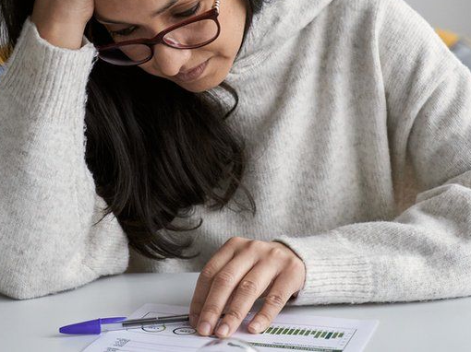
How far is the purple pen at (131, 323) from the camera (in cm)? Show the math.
Opposite edges: (58, 331), (186, 314)
Physical span parallel to the image plane ≈ 12.9 cm
Span in pixels = √((186 - 58)² + (331 - 314)²) = 129 px
Focal length ≈ 900 px
Depth = focal length · physical span / span in pixels = 900 · 12.9 / 129 = 90.0 cm
